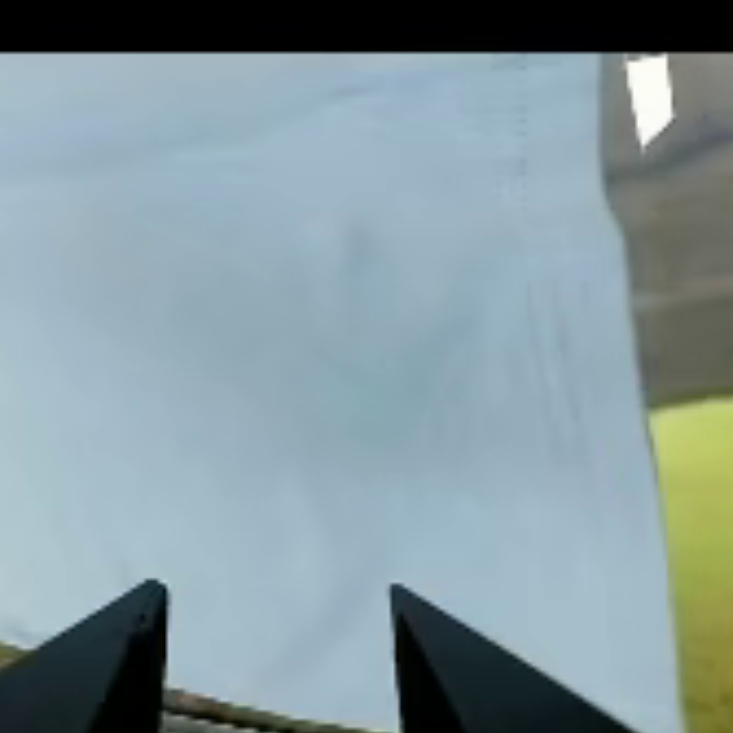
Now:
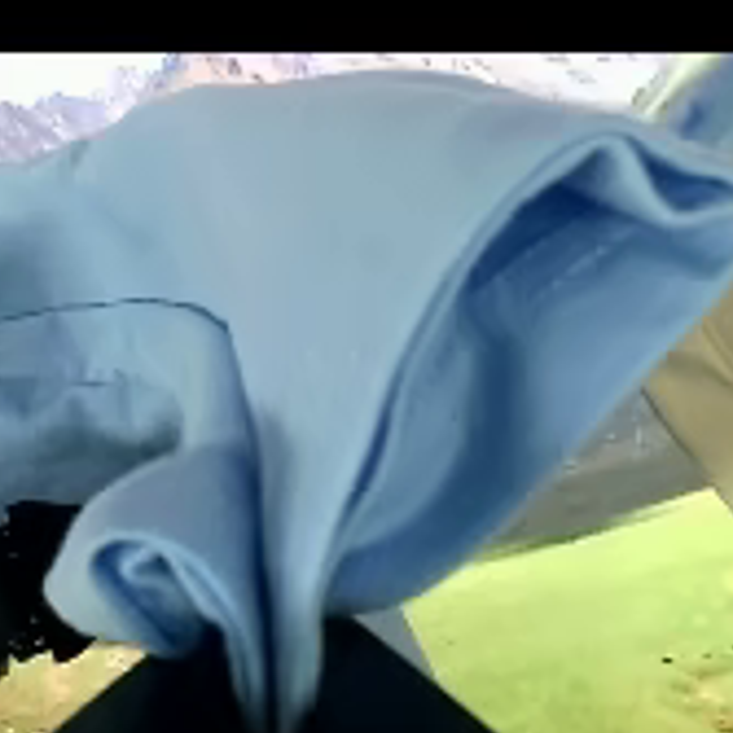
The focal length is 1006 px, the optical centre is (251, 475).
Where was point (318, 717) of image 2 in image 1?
on the gripper
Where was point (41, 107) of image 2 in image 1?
out of view
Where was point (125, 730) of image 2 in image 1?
on the gripper
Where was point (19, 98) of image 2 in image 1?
out of view
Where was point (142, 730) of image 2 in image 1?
on the gripper
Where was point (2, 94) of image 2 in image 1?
out of view
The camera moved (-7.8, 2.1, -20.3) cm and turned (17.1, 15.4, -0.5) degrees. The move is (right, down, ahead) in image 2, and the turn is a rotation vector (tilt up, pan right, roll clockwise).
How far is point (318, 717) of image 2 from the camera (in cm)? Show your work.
Match in image 1: it moves with the camera, so can't triangulate
Estimated depth ≈ 11.8 cm
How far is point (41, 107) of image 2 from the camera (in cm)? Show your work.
Match in image 1: out of view, so can't triangulate
Estimated depth ≈ 47.1 cm
